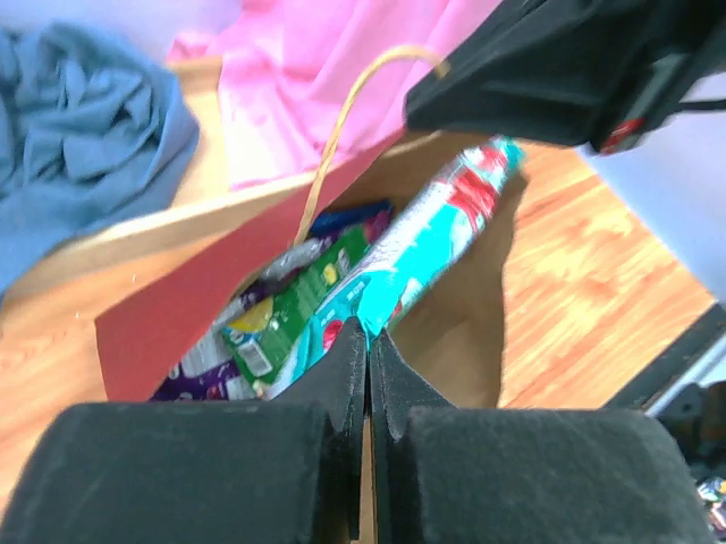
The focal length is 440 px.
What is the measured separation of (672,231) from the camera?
717 mm

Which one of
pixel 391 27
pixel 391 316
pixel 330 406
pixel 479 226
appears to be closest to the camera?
pixel 330 406

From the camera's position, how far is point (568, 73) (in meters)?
0.175

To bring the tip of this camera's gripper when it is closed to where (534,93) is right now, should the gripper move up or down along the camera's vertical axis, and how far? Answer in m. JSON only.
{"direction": "up", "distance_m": 0.093}

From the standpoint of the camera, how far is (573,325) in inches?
22.83

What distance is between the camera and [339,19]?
1.717ft

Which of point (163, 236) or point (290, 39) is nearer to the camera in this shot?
point (163, 236)

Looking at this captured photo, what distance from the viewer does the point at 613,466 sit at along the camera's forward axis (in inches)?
1.24

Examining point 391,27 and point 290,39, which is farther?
point 290,39

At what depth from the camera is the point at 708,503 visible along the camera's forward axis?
0.507 metres

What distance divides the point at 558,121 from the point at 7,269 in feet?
1.528

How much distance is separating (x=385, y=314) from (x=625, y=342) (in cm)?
56.7

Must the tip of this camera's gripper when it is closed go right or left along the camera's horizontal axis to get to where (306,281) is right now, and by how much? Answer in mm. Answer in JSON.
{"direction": "left", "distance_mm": 57}

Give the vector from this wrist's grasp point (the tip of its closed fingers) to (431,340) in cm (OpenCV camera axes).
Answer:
(6.1, 4.5, 28.6)

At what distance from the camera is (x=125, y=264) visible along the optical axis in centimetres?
49.1

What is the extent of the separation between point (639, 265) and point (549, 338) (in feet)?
0.697

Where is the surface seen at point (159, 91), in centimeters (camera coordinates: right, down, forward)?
(-23.3, -20.5, 48.6)

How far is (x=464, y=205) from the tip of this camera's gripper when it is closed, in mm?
67

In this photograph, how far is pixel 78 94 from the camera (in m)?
0.451

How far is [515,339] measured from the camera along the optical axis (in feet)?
1.816

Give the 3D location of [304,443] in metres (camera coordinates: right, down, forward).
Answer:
(-0.005, 0.013, 0.035)

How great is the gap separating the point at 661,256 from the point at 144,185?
2.356ft

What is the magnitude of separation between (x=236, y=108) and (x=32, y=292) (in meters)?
0.338

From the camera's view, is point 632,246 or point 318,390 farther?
point 632,246

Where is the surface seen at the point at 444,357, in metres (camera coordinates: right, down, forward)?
(0.071, 0.078, 0.427)

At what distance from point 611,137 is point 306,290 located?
0.928ft

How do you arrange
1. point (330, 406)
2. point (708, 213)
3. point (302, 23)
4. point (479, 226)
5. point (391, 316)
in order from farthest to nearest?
point (708, 213) → point (302, 23) → point (479, 226) → point (391, 316) → point (330, 406)
